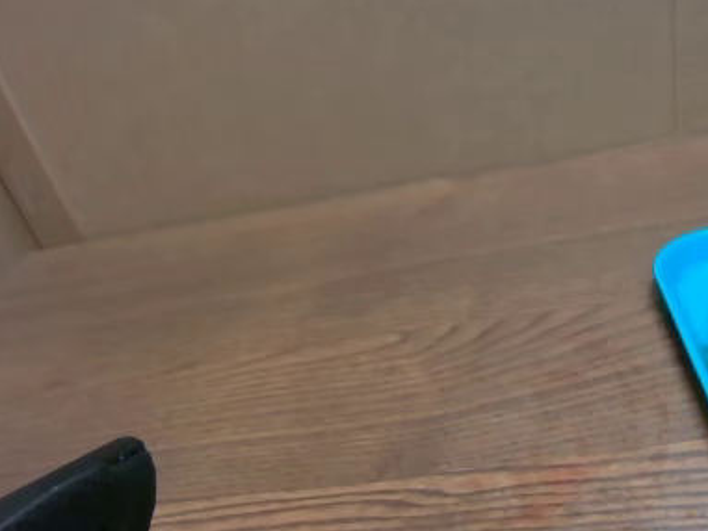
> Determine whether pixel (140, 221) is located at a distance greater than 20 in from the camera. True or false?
true
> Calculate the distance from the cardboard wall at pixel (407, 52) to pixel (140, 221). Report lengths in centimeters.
35.8 cm
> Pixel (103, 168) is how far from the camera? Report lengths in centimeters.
69.0 cm
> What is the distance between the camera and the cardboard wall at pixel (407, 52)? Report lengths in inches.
22.1 in
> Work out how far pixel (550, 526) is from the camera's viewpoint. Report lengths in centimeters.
25.4 cm
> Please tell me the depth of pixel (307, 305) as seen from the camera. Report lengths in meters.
0.472 m
